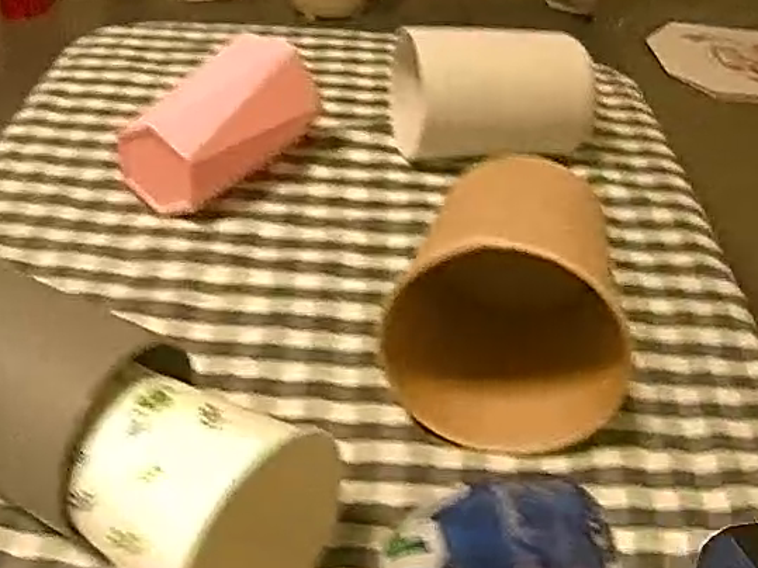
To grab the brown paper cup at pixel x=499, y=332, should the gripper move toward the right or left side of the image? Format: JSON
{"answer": "right"}
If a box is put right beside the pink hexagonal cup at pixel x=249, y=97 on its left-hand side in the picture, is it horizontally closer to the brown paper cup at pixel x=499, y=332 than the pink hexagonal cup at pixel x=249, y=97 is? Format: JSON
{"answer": "no"}
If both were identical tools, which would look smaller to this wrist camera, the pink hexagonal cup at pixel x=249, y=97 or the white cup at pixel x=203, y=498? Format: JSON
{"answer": "the pink hexagonal cup"}
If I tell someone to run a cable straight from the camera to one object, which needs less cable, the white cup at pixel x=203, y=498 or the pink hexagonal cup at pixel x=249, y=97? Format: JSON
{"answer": "the white cup"}
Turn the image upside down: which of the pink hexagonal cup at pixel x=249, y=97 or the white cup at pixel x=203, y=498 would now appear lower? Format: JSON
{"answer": "the pink hexagonal cup"}
